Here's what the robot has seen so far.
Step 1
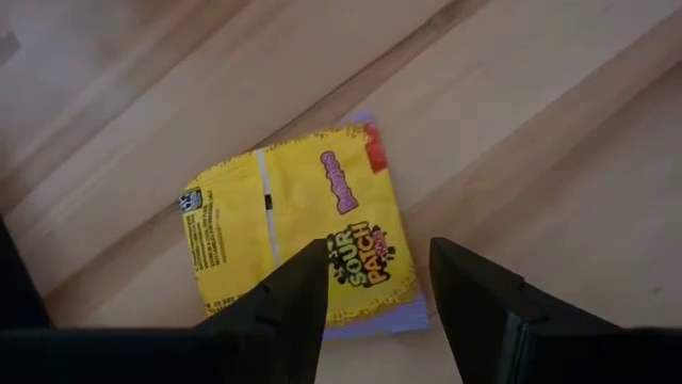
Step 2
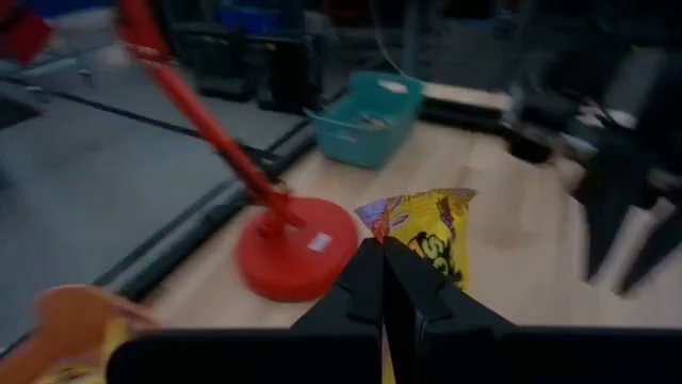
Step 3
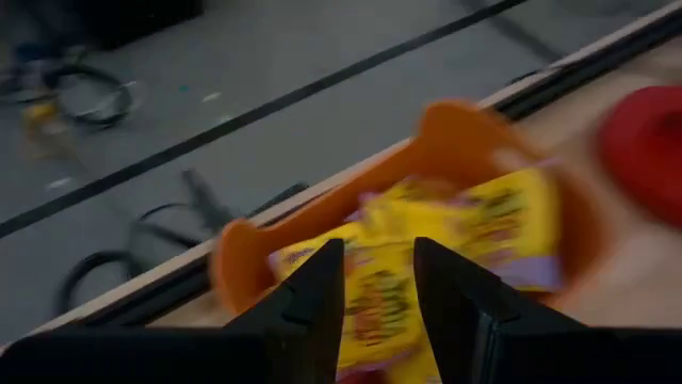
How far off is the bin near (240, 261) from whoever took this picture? 20.6 cm
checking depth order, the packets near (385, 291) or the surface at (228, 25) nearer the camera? The packets near (385, 291)
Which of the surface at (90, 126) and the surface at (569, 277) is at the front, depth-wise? The surface at (569, 277)
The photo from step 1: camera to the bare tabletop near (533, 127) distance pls 12.0 cm
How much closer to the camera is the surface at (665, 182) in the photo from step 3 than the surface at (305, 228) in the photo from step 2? 15.0 cm
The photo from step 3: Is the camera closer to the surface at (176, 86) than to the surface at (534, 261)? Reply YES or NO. NO
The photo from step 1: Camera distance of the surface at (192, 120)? 15.0 cm
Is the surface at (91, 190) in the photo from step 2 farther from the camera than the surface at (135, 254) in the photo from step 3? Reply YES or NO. YES
